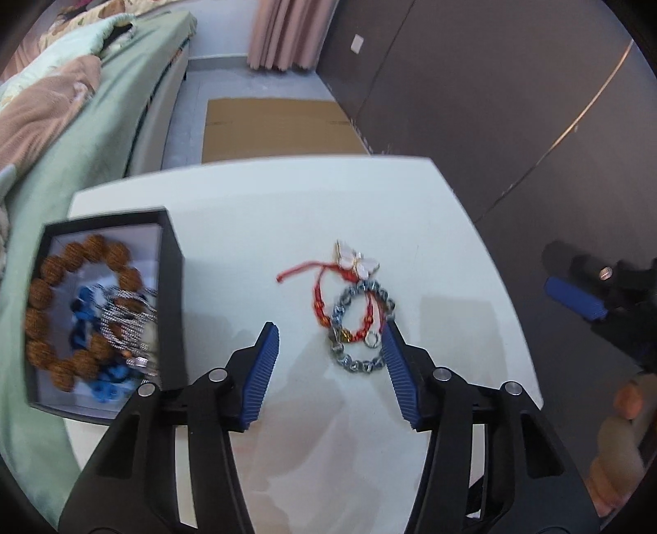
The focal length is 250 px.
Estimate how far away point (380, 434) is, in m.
0.15
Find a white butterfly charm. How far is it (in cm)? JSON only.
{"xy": [350, 260], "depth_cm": 20.8}
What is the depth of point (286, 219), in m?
0.21
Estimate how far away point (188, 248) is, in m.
0.17
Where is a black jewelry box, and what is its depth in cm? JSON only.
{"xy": [147, 232], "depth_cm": 12.8}
